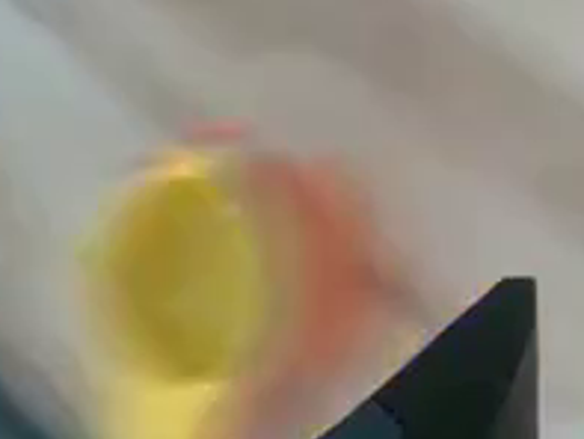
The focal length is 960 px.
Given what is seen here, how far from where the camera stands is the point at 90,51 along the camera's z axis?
42.9 cm

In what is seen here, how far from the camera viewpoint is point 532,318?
9.3 cm

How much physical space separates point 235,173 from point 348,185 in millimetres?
57

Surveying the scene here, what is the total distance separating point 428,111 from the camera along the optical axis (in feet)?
1.133

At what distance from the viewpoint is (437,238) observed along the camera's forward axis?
34.2 cm

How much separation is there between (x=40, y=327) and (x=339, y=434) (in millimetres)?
384

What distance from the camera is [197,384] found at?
322 millimetres

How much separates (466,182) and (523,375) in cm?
25.7

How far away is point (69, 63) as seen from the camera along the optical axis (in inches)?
17.11

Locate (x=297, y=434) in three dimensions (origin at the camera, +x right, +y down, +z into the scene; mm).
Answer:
(4, 79, 372)

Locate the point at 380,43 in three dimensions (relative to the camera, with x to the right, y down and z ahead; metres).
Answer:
(0.033, -0.065, 0.356)

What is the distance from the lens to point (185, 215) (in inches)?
13.00

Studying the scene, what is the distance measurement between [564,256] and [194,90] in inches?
6.56

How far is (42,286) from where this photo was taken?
1.444 ft

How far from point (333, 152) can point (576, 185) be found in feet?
0.314

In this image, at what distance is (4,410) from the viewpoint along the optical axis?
0.449 meters

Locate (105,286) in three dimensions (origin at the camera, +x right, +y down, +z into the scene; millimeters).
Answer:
(-57, 21, 337)
